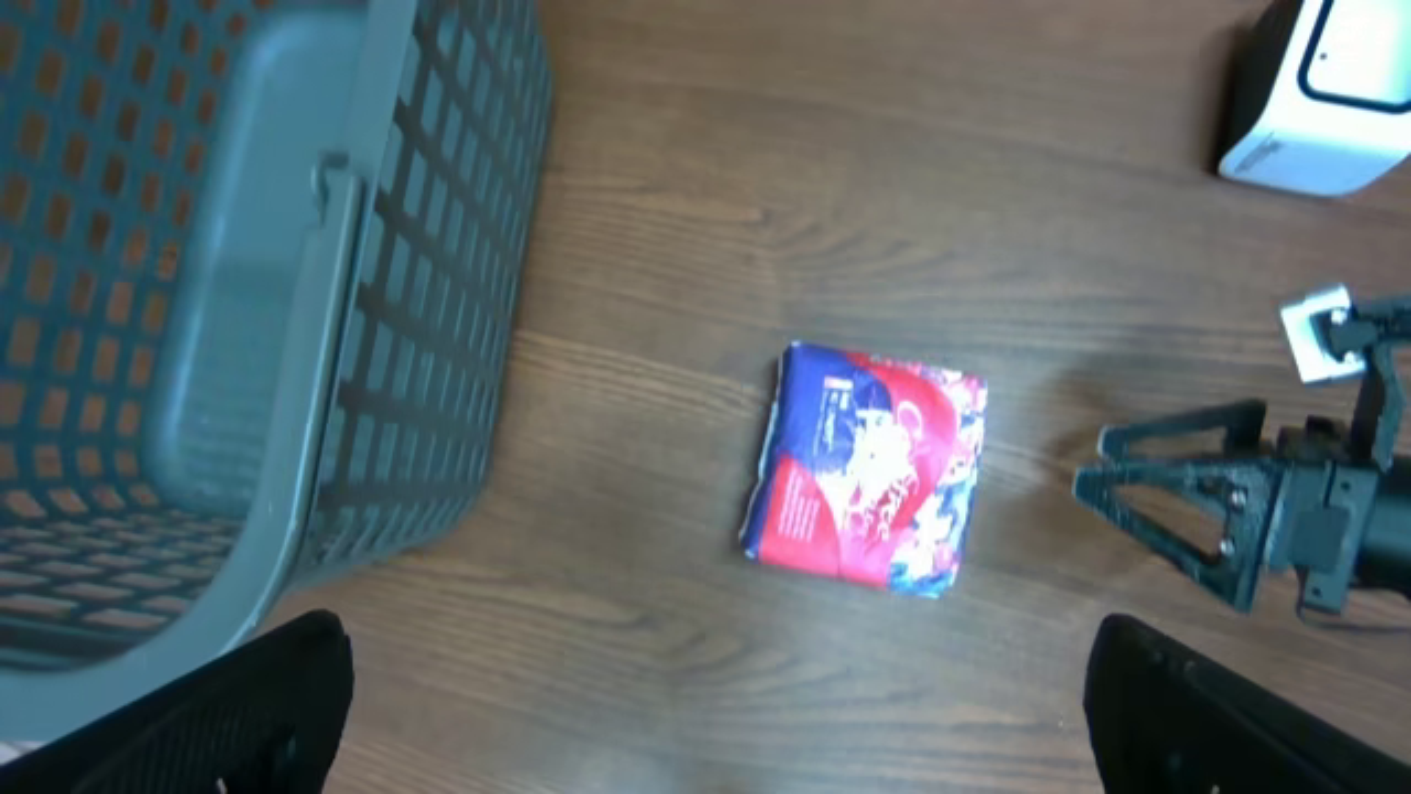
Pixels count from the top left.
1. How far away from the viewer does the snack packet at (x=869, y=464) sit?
~0.409 m.
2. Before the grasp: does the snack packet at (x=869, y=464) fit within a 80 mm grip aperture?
No.
